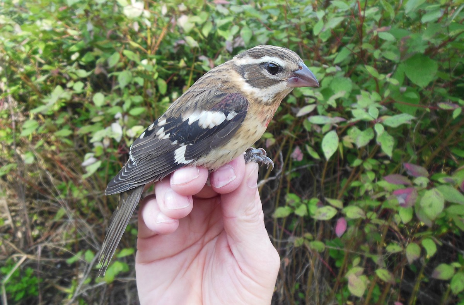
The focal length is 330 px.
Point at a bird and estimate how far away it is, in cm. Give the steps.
Position in the image: (208, 127)
Opposite edges: (100, 251), (295, 52)
Size in the image = √((295 - 100)² + (251 - 52)²) = 279 px
Physical size ≈ 16.2 cm
Depth = focal length · physical size / size in the image = 330 · 16.2 / 279 = 19.2 cm
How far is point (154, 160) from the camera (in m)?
0.195
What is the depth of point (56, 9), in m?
0.246
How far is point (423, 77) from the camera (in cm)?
18.5
